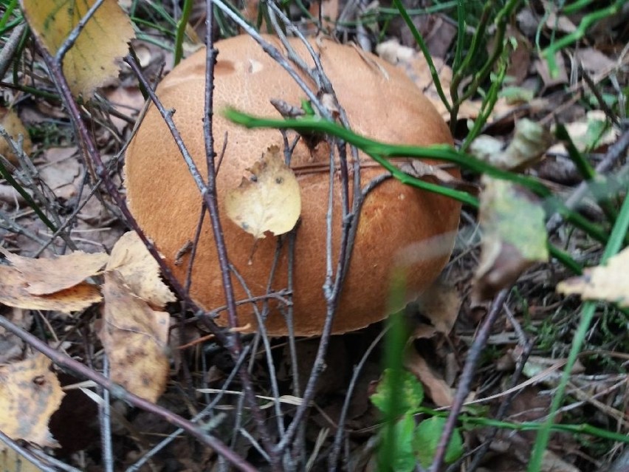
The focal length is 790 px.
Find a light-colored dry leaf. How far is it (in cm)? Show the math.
Position in the image: (133, 340)
Endpoints: (113, 270), (154, 402)
Size in pixels = sqrt((154 - 113)**2 + (402 - 270)**2) = 138 px
Actual size ~ 4.9 cm
Distance = focal length * actual size / size in pixels = 790 * 4.9 / 138 = 28.1 cm
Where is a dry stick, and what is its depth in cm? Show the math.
Position in the image: (231, 301)
Endpoints: (128, 56), (266, 446)
Size in pixels = sqrt((266 - 128)**2 + (446 - 56)**2) = 414 px
Actual size ~ 14.3 cm
Distance = focal length * actual size / size in pixels = 790 * 14.3 / 414 = 27.3 cm
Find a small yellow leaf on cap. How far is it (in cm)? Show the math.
Position in the image: (266, 197)
Endpoints: (251, 233), (279, 148)
Size in pixels = sqrt((279 - 251)**2 + (233 - 148)**2) = 89 px
Actual size ~ 3.1 cm
Distance = focal length * actual size / size in pixels = 790 * 3.1 / 89 = 27.5 cm
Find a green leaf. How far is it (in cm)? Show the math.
Position in the image: (404, 389)
Endpoints: (370, 397), (423, 390)
Size in pixels = sqrt((423 - 370)**2 + (397 - 390)**2) = 53 px
Actual size ~ 2.0 cm
Distance = focal length * actual size / size in pixels = 790 * 2.0 / 53 = 29.8 cm
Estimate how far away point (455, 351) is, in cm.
35.2
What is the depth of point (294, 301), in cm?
29.0
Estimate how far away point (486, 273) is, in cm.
20.4
